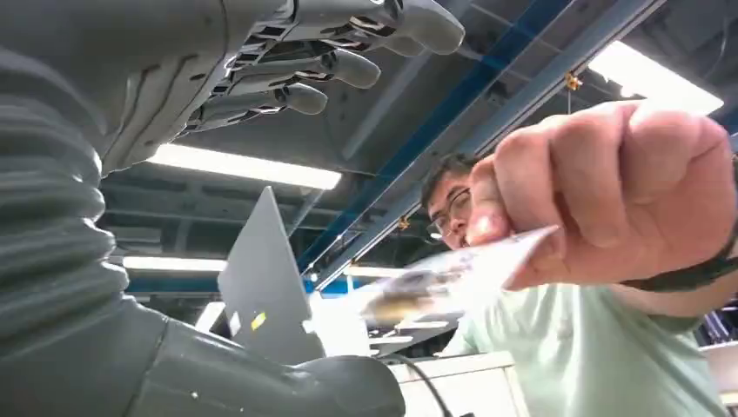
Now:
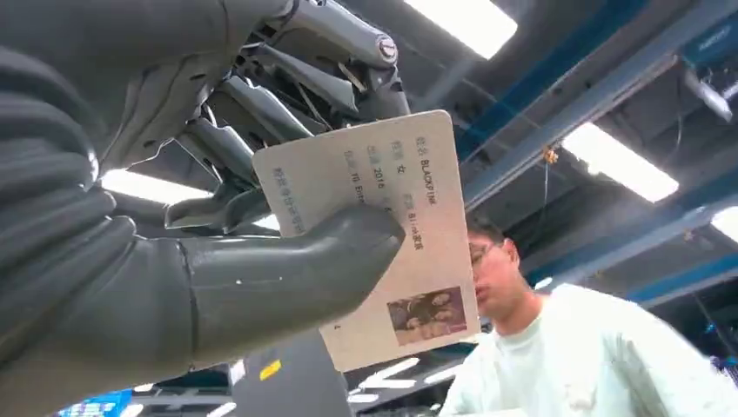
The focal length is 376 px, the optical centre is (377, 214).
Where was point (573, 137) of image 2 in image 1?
[598, 60]
